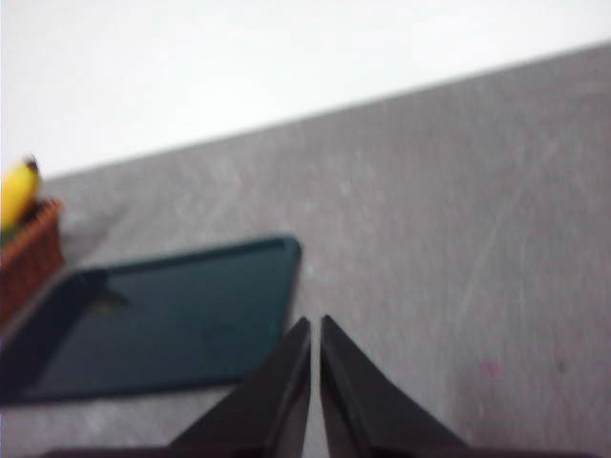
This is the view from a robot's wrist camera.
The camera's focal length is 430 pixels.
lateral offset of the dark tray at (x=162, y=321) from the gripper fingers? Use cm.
left 12.7 cm
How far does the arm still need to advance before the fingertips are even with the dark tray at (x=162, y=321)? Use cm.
roughly 20.7 cm
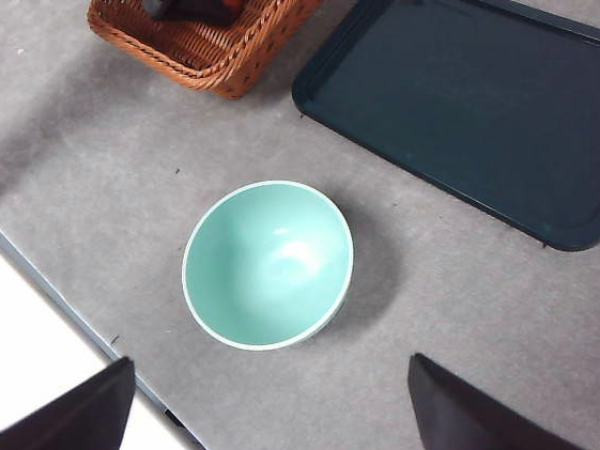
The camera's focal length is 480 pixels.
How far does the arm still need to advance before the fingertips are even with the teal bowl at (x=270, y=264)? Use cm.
roughly 24.8 cm
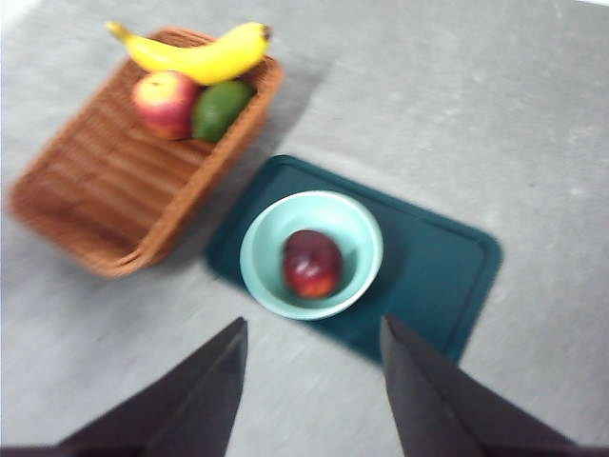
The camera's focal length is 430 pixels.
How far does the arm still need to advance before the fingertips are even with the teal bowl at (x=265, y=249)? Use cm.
roughly 26.7 cm
